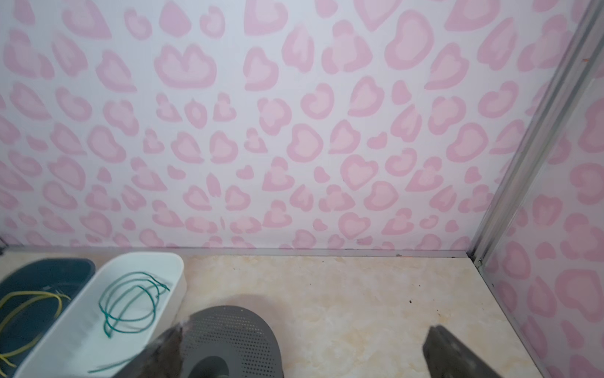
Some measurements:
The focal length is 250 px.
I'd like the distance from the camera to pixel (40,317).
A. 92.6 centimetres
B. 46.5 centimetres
B.
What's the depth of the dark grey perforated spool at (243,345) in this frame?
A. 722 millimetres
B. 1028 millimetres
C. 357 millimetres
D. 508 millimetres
C.
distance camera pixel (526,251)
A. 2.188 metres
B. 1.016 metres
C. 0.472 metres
C.
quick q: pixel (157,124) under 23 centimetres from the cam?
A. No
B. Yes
A.
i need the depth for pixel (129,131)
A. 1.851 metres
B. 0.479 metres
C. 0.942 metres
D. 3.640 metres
B.
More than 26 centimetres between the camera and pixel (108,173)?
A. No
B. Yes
B.
